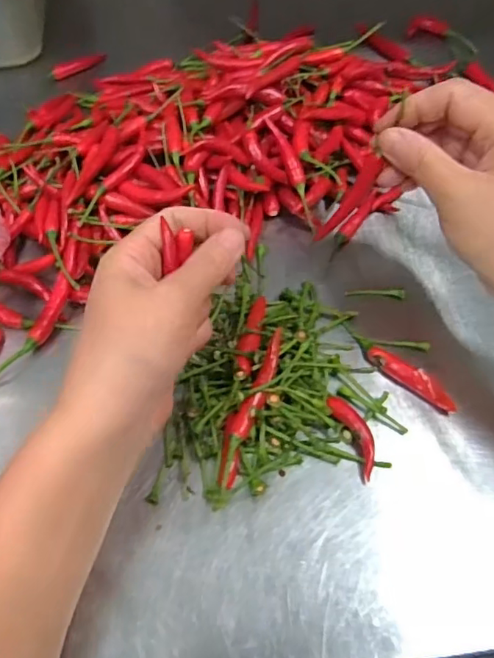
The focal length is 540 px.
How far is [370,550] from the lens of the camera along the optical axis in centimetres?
29.5

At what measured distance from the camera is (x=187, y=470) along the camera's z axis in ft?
1.029

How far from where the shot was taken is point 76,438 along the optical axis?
231 mm

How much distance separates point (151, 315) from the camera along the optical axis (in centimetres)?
24.5

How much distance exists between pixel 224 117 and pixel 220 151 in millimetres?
64

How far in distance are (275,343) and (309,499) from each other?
0.299 ft

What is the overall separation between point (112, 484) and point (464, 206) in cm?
22.4

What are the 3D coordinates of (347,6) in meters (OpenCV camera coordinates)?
(0.175, -0.568, 0.969)

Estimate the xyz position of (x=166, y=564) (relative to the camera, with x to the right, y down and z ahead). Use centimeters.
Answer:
(-4.3, 12.6, 28.7)

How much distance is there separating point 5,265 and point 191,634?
0.924 ft

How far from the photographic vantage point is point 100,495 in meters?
0.243

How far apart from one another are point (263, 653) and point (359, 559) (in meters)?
0.068

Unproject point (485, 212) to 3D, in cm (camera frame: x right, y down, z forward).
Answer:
(11.9, -5.9, 28.2)

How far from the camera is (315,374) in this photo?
0.340m

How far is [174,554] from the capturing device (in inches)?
11.41

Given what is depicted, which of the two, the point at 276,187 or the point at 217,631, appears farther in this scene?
the point at 276,187

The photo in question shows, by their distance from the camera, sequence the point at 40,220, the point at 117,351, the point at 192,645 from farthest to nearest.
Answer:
the point at 40,220 > the point at 192,645 > the point at 117,351

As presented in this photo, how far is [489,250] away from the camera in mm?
287

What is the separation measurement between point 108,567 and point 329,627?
11.7cm

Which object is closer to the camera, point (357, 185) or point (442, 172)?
point (442, 172)

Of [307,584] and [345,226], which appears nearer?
[307,584]

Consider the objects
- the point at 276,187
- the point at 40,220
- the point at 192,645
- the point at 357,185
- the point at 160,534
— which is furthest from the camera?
the point at 276,187

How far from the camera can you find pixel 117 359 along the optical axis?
0.239 m
